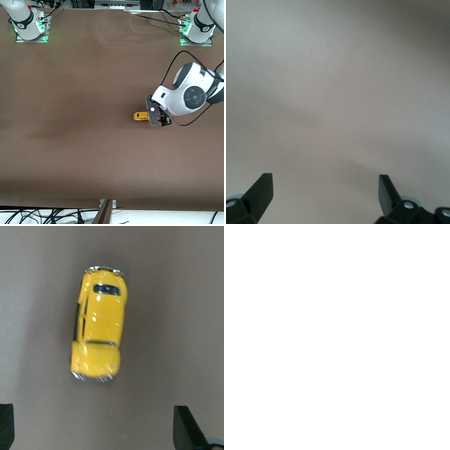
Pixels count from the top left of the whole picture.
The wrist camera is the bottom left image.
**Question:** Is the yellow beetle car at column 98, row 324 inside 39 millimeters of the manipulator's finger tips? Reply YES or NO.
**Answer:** NO

